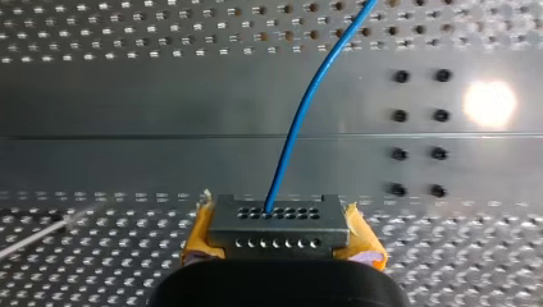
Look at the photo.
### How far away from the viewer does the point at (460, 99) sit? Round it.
The distance between the lens and the point at (460, 99) is 0.30 m.

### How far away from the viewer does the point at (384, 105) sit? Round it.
The distance between the lens and the point at (384, 105) is 0.30 m.

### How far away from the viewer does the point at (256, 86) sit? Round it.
The distance between the lens and the point at (256, 86) is 0.32 m.

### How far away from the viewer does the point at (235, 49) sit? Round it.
The distance between the lens and the point at (235, 49) is 0.31 m.

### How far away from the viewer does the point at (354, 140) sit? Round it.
The distance between the lens and the point at (354, 140) is 0.31 m.

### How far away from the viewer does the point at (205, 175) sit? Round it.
The distance between the lens and the point at (205, 175) is 0.34 m.

